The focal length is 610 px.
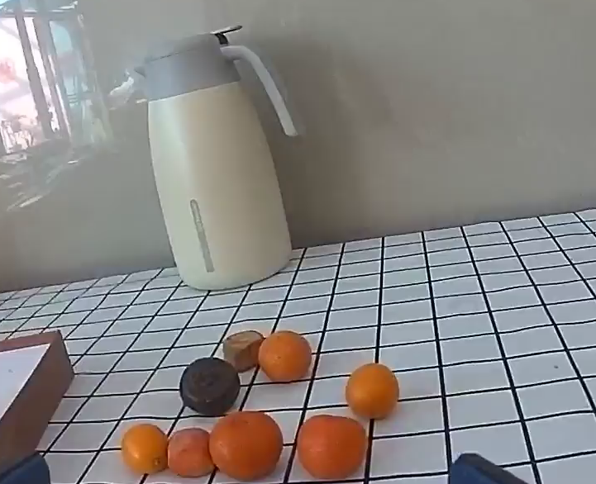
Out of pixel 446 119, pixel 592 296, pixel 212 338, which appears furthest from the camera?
pixel 446 119

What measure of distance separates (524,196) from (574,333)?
0.806 ft

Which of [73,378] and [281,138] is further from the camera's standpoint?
[281,138]

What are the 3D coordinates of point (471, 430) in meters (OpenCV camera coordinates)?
(0.118, 0.123, 0.387)

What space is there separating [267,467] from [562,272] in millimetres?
420

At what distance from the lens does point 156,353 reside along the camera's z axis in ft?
1.998

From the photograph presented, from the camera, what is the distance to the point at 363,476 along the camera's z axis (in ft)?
1.180

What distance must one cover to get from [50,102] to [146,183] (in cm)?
17.8

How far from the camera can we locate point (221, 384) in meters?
0.463

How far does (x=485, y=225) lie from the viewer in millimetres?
728

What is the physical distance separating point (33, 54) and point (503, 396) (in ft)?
2.305

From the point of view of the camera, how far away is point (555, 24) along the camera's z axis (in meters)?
0.647

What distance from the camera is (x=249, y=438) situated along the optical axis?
36.8cm

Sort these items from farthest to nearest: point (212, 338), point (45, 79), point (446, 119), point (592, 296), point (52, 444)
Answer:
point (45, 79), point (446, 119), point (212, 338), point (592, 296), point (52, 444)

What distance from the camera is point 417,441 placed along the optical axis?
386 millimetres

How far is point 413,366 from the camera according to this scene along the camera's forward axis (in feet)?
1.612

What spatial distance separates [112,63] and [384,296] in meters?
0.442

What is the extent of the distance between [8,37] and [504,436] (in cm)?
76.7

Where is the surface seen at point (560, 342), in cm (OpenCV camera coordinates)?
(22.3, 8.0, 48.4)

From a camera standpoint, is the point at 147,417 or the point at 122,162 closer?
the point at 147,417

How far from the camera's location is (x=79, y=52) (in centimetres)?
74.1

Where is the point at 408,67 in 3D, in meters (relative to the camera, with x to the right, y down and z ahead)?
(0.129, -0.203, 0.688)
